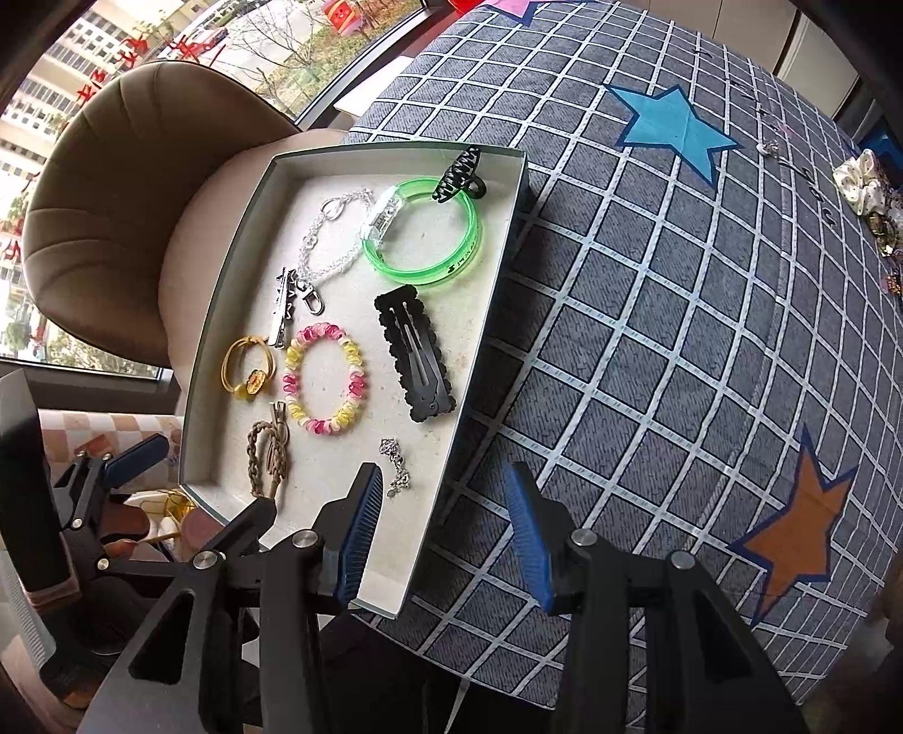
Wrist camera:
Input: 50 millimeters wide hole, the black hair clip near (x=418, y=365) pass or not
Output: Yes.
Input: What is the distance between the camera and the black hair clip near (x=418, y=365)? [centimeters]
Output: Approximately 20.6 centimeters.
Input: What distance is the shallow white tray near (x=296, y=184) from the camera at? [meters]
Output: The depth is 0.251 meters.
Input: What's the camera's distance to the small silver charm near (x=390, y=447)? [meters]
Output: Depth: 0.208 meters.
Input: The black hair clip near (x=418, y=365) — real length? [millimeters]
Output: 80 millimeters end to end.
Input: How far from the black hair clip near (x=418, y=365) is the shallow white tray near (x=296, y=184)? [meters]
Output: 0.206 meters
